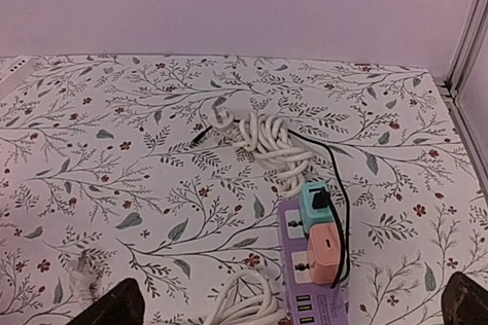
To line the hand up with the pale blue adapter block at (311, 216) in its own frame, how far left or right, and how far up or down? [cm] Right by 2.0 cm / down by 12.2 cm.
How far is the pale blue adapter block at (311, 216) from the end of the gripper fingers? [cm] 22.0 cm.
